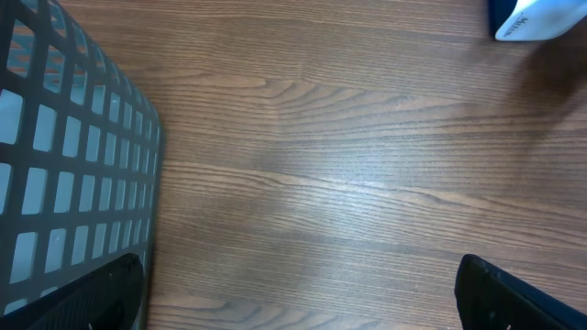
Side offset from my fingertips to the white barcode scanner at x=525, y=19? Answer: Right 276 mm.
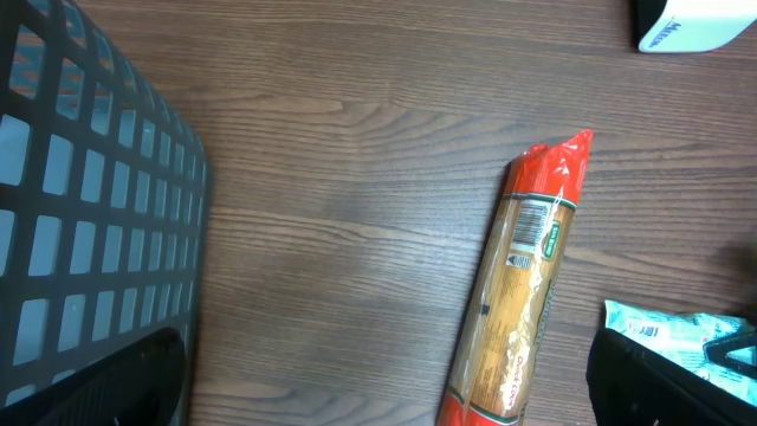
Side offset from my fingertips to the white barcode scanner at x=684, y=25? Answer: Right 283 mm.
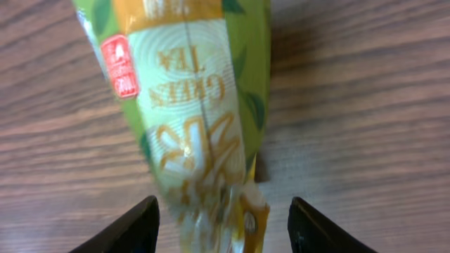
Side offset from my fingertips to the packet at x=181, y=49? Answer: Left 10 mm.
